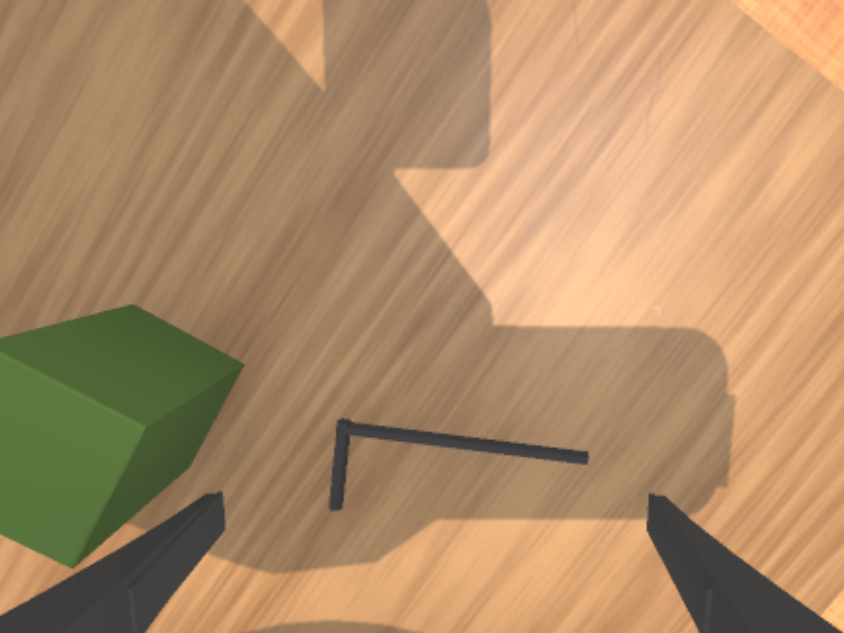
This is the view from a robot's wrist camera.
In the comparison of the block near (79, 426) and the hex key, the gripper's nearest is the hex key.
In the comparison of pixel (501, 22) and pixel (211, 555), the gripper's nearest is pixel (211, 555).
